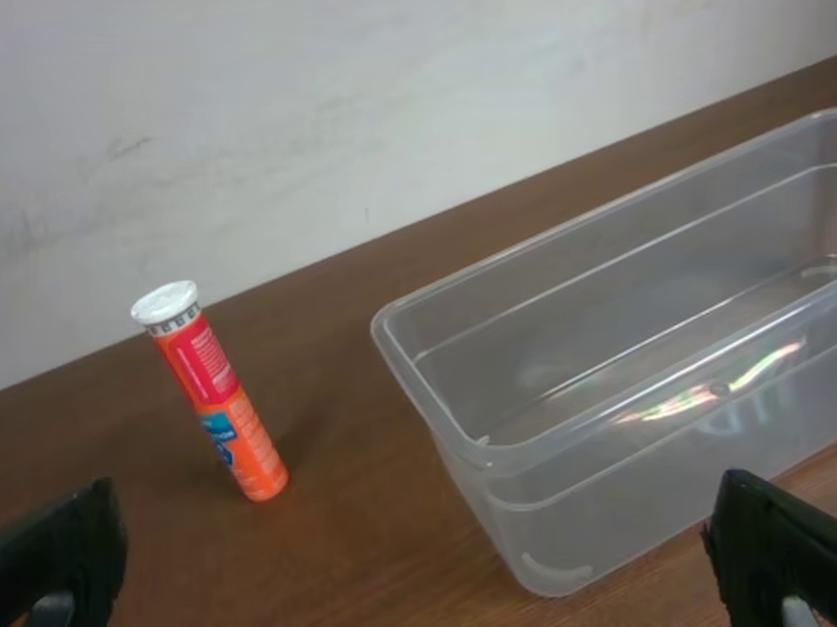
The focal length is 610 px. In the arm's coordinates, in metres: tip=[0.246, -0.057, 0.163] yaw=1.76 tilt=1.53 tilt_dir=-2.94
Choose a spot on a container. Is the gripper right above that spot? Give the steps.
Container: pixel (656, 352)
Spot straight below the gripper: below the picture
Gap right in the picture ≈ 0.102 m
Gap up in the picture ≈ 0.238 m
Picture right, in the arm's axes = (cos(yaw), sin(yaw)) = (cos(1.76), sin(1.76)) = (-0.188, 0.982)
Picture up, in the arm's axes = (-sin(yaw), cos(yaw)) = (-0.982, -0.188)
Move = gap right × picture right + gap up × picture up = 0.102 × (-0.188, 0.982) + 0.238 × (-0.982, -0.188) = (-0.253, 0.055) m
Goal = tip + move = (0.246, -0.057) + (-0.253, 0.055) = (-0.007, -0.002) m
Length of the move = √((-0.253)² + 0.055²) = 0.259 m
Lined up (within 0.02 m)? 0.259 ≥ 0.02, so no
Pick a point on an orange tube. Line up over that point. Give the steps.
Orange tube: pixel (169, 315)
Spot straight below the gripper: below the picture
Gap right in the picture ≈ -0.136 m
Gap up in the picture ≈ 0.182 m
Picture right, in the arm's axes = (cos(yaw), sin(yaw)) = (cos(1.76), sin(1.76)) = (-0.188, 0.982)
Picture up, in the arm's axes = (-sin(yaw), cos(yaw)) = (-0.982, -0.188)
Move = gap right × picture right + gap up × picture up = -0.136 × (-0.188, 0.982) + 0.182 × (-0.982, -0.188) = (-0.153, -0.168) m
Goal = tip + move = (0.246, -0.057) + (-0.153, -0.168) = (0.093, -0.225) m
Length of the move = √((-0.153)² + (-0.168)²) = 0.227 m
Lined up already (within 0.02 m)? 0.227 ≥ 0.02, so no
